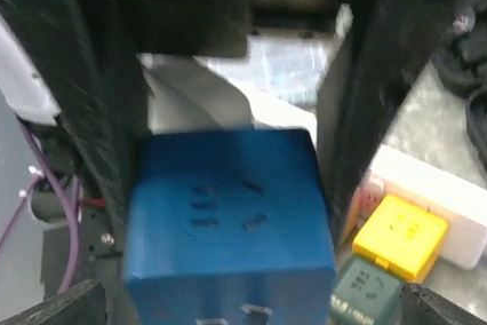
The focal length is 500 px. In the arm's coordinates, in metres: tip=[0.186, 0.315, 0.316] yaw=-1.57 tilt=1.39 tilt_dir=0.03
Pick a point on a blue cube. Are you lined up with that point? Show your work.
Blue cube: at (229, 236)
Spot straight below the gripper: (250, 293)
Error right in the picture ≈ -0.003 m
Error up in the picture ≈ 0.012 m
Picture right, in the arm's axes = (cos(yaw), sin(yaw)) = (cos(-1.57), sin(-1.57)) = (0.001, -1.000)
Picture up, in the arm's axes = (-sin(yaw), cos(yaw)) = (1.000, 0.001)
Move = error right × picture right + error up × picture up = -0.003 × (0.001, -1.000) + 0.012 × (1.000, 0.001) = (0.012, 0.003) m
Goal = tip + move = (0.186, 0.315) + (0.012, 0.003) = (0.198, 0.318) m
Length of the move = √(0.012² + 0.003²) = 0.012 m
Lined up (within 0.02 m)? 0.012 < 0.02, so yes
